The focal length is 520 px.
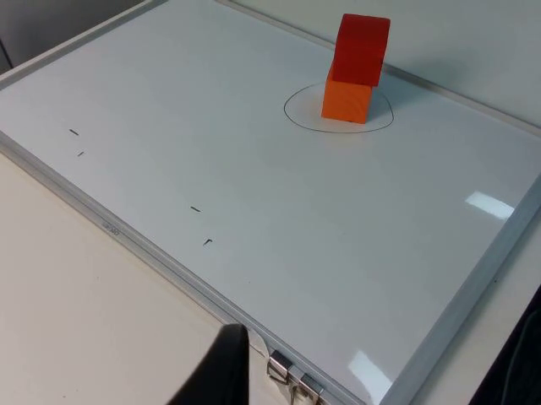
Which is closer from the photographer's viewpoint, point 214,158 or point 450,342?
point 450,342

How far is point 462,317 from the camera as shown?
430 mm

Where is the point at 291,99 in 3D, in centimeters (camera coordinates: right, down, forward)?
(2.1, -13.5, 61.8)

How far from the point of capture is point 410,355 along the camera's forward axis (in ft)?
1.338

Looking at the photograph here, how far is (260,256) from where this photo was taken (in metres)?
0.471

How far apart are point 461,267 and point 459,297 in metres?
0.031

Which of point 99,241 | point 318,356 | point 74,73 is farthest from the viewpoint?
point 74,73

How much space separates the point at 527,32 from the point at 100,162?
577 mm

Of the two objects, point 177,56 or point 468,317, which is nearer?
point 468,317

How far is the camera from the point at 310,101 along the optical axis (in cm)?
61.5

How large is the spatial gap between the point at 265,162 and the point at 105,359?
0.821 feet

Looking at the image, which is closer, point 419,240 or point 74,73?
point 419,240

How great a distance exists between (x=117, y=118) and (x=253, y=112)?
0.156 meters

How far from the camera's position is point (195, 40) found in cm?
70.8

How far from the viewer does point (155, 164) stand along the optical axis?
551mm

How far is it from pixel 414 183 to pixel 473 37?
0.293 m

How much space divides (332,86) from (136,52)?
28.8cm

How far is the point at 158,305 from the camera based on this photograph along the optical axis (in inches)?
17.56

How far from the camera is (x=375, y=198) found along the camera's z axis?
0.513 m

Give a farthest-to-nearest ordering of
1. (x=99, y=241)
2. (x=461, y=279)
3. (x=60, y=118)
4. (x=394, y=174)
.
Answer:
(x=60, y=118)
(x=394, y=174)
(x=99, y=241)
(x=461, y=279)

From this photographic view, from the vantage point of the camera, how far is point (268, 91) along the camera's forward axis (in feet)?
2.065

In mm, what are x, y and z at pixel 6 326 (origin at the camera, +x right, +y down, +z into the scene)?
(-224, 96, 438)

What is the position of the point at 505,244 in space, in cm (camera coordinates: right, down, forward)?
(21.2, 3.0, 47.7)
